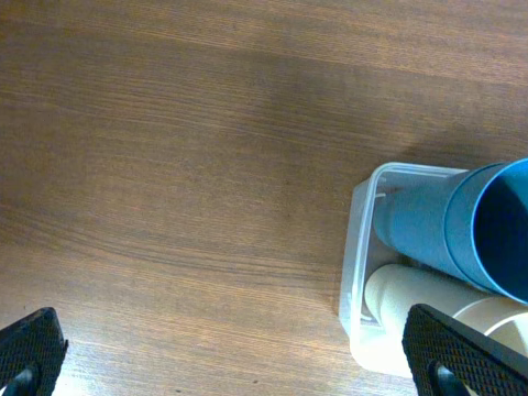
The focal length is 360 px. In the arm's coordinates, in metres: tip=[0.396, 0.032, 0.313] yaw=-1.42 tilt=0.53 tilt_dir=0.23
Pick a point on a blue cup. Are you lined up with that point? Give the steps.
Blue cup: pixel (492, 224)
Spot straight below the gripper: (248, 248)
Error right in the image ~ 0.204 m
Error up in the image ~ 0.030 m
Image right, in the arm's axes = (cos(yaw), sin(yaw)) = (cos(-1.42), sin(-1.42)) = (0.150, -0.989)
Image up, in the arm's axes = (-sin(yaw), cos(yaw)) = (0.989, 0.150)
Move = error right * image right + error up * image up = 0.204 * (0.150, -0.989) + 0.030 * (0.989, 0.150) = (0.060, -0.197) m
New position = tip + move = (0.396, 0.032) + (0.060, -0.197) = (0.456, -0.165) m
Distance to move = sqrt(0.060**2 + (-0.197)**2) = 0.206 m
Lined up (within 0.02 m)? 0.206 >= 0.02, so no
